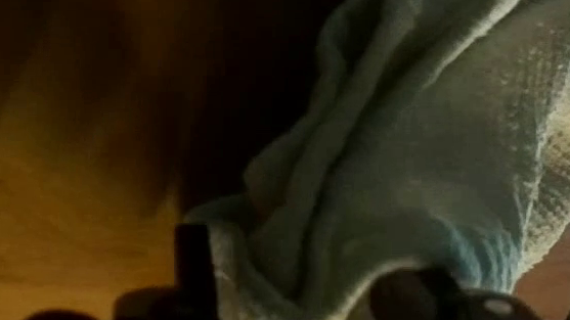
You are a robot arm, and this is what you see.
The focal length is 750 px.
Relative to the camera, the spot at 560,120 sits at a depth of 292 millimetres.
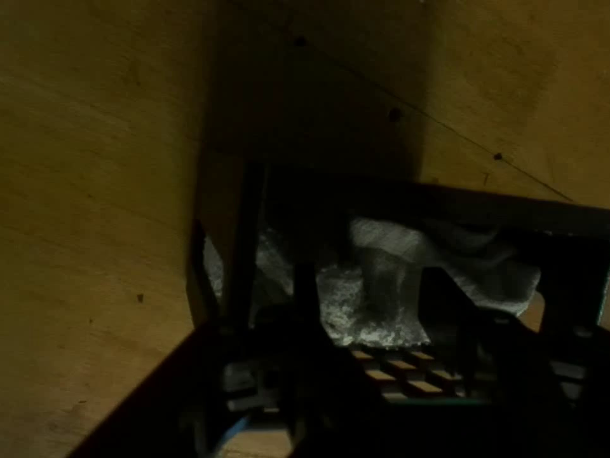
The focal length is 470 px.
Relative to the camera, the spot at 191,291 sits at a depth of 236 millimetres.
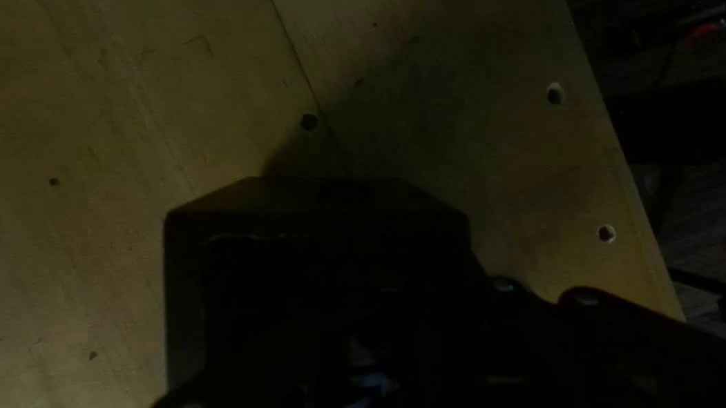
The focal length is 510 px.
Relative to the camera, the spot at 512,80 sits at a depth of 271 millimetres.
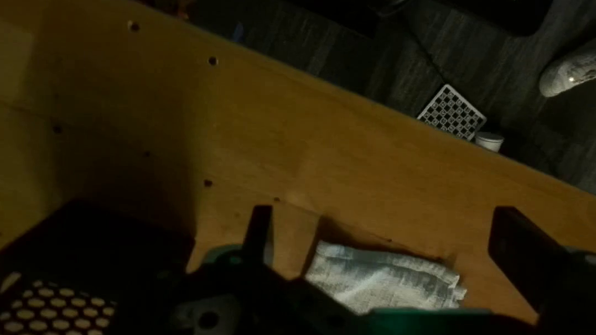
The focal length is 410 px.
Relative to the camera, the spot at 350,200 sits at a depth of 465 millimetres.
